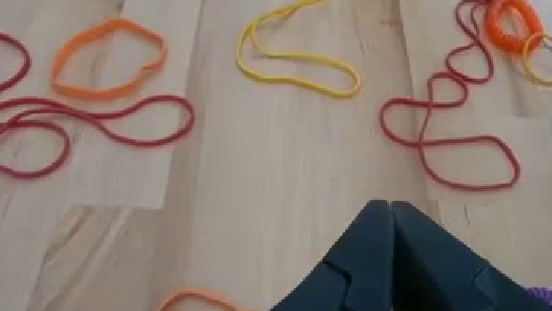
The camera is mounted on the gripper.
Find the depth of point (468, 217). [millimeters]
263 millimeters
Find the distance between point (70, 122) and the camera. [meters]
0.275 meters
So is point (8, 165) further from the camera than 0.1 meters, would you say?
yes
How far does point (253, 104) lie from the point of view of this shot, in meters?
0.291 meters
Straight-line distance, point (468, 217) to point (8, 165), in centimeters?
23.6 centimeters
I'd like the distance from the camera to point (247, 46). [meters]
0.314 meters
